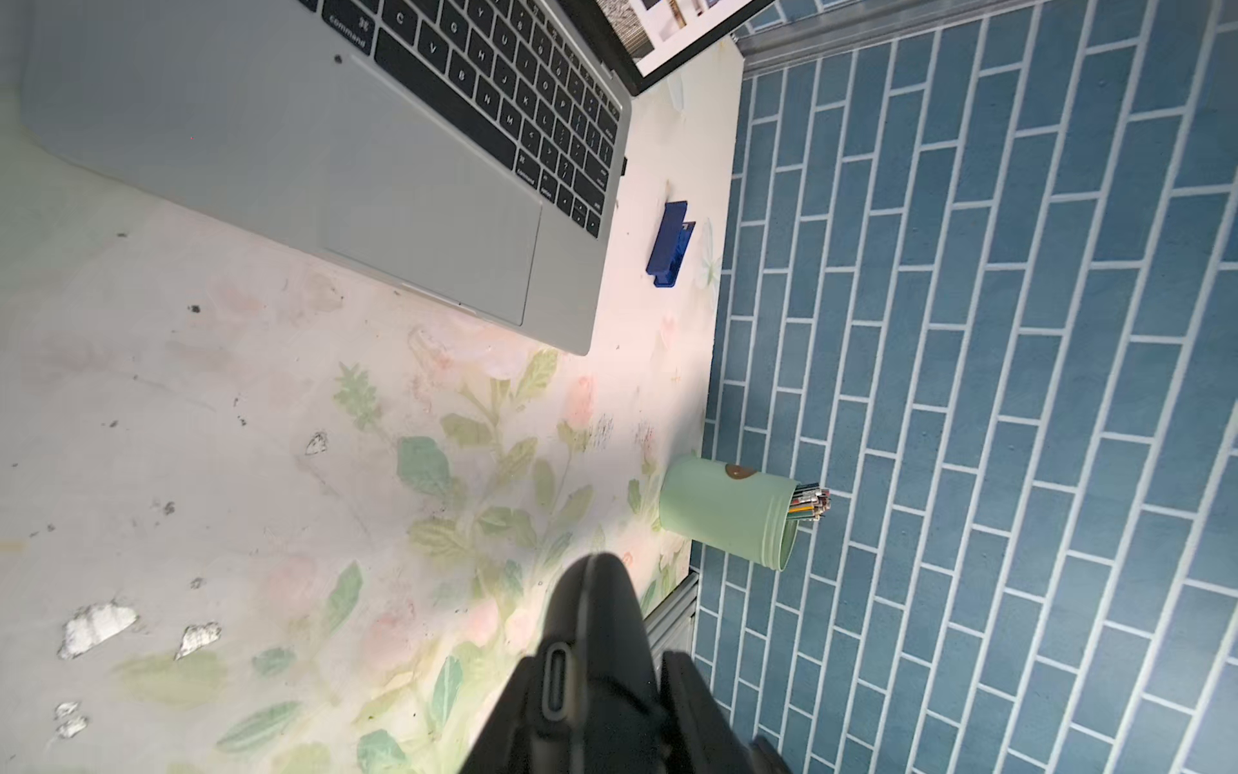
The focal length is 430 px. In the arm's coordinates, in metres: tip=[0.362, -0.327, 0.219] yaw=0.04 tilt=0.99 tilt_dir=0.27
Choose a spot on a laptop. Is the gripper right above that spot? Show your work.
Laptop: at (221, 154)
Where the gripper would land: (251, 465)
Gap right in the image ≈ 0.011 m (measured in the arm's xy plane; from this camera angle, the point appears left of the landing spot)
Gap up in the image ≈ 0.123 m
Image right, in the arm's axes = (cos(yaw), sin(yaw)) = (cos(0.04), sin(0.04)) = (0.999, 0.040)
Image up, in the arm's axes = (-sin(yaw), cos(yaw)) = (-0.040, 0.999)
Move = gap right × image right + gap up × image up = 0.011 × (0.999, 0.040) + 0.123 × (-0.040, 0.999) = (0.006, 0.123) m
Goal = tip + move = (0.362, -0.327) + (0.006, 0.123) = (0.368, -0.204) m
Distance to move = √(0.006² + 0.123²) = 0.123 m
Lined up (within 0.02 m)? 0.123 ≥ 0.02, so no
